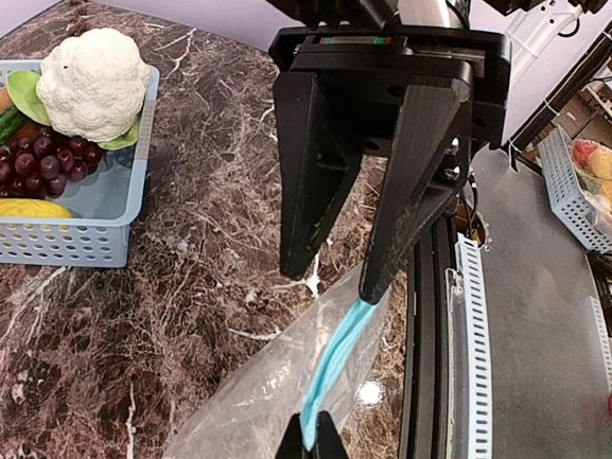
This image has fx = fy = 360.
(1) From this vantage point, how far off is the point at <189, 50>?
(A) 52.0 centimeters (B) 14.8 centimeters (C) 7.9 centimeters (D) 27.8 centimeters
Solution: A
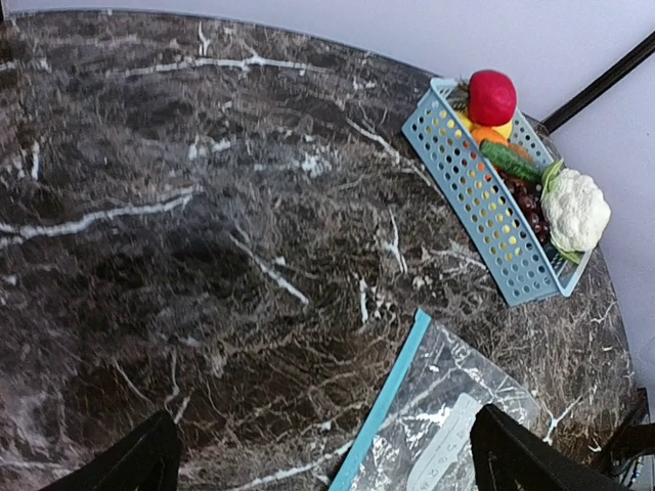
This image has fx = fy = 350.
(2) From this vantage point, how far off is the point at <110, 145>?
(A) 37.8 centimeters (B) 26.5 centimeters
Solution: B
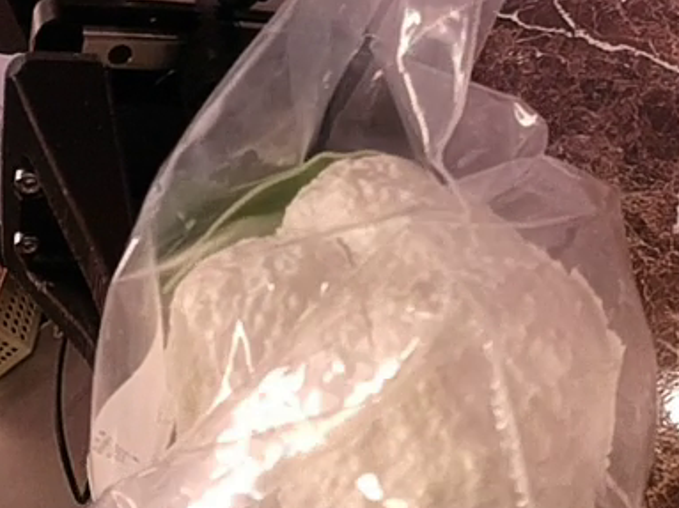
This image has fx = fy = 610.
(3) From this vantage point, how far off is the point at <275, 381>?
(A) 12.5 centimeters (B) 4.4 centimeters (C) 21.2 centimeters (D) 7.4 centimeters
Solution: D
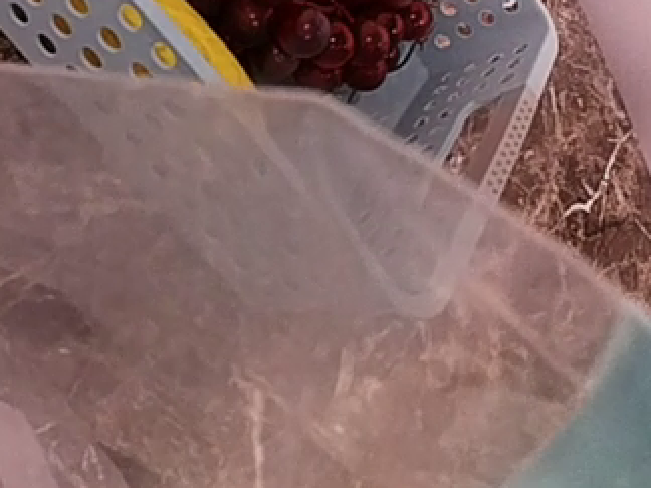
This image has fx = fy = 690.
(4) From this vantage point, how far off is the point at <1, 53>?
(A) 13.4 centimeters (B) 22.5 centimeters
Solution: B
